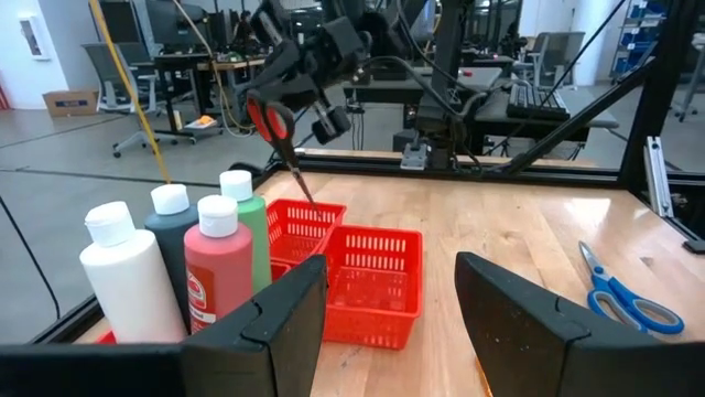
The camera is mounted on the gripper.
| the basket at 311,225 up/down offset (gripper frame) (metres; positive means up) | -0.154 |
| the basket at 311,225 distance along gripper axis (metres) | 0.381 |
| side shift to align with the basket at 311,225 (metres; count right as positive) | -0.076 |
